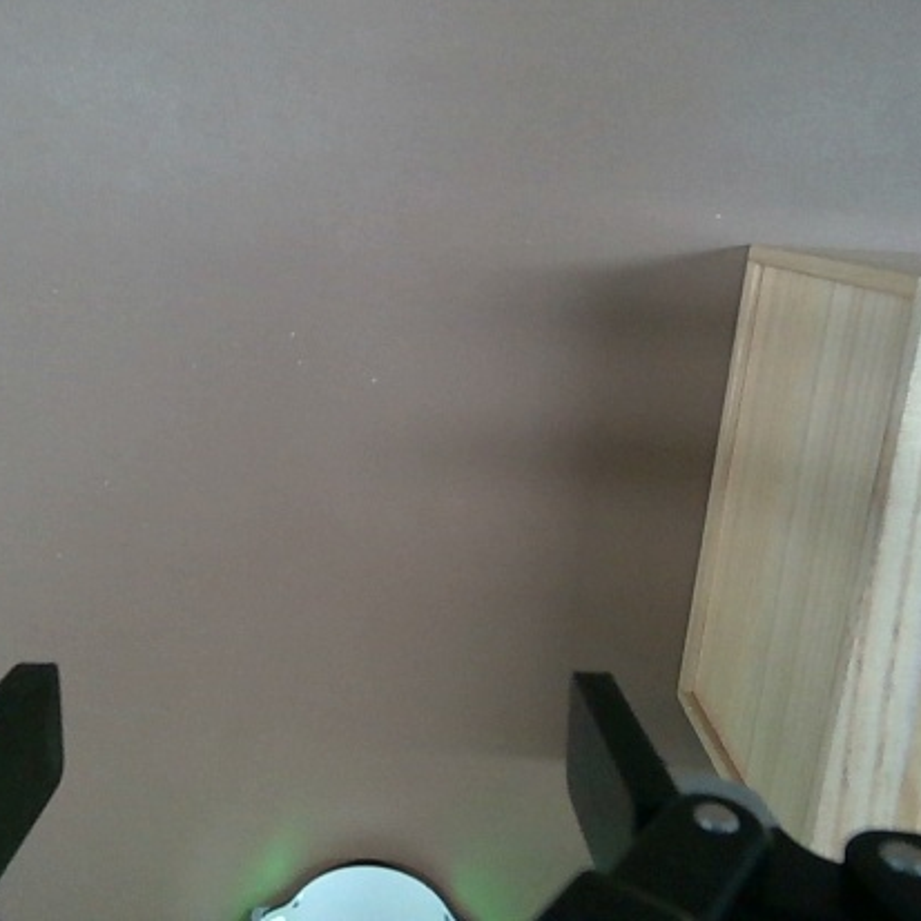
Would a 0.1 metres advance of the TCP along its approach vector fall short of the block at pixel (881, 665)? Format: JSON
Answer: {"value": true}
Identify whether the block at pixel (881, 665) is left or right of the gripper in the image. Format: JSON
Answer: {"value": "right"}
